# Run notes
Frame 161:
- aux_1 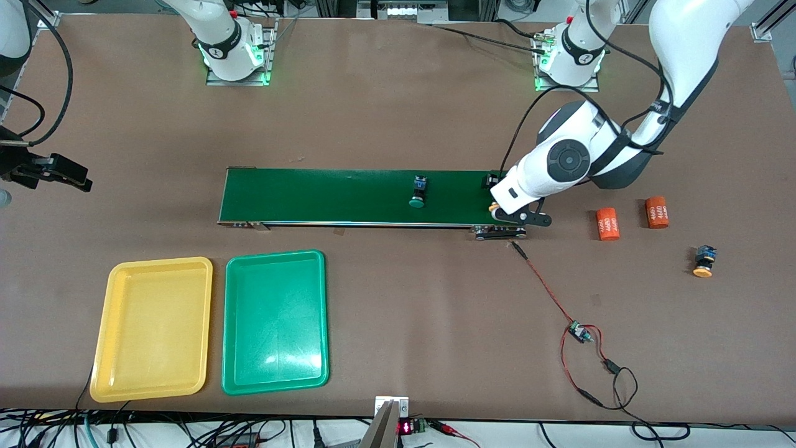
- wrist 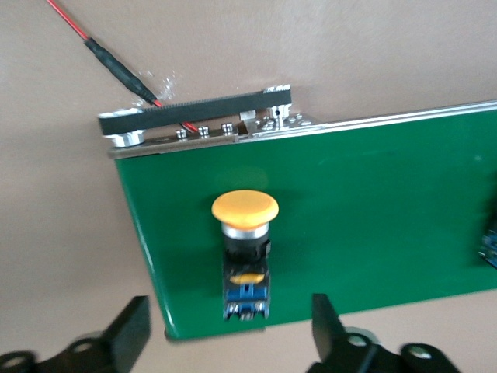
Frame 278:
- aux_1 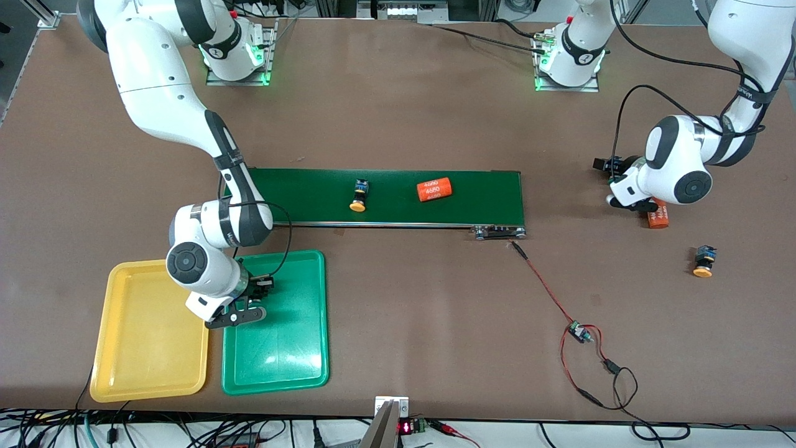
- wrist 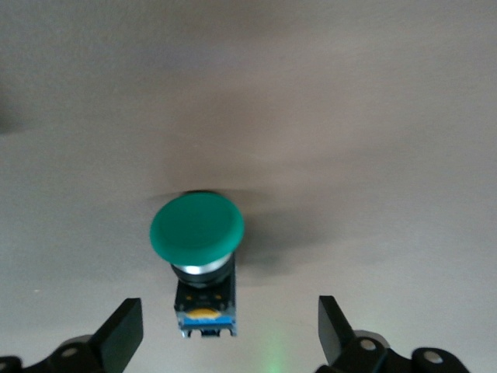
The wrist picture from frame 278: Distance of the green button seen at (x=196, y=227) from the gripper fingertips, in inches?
Approx. 2.5 inches.
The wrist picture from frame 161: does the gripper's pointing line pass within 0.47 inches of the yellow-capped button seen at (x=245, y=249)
No.
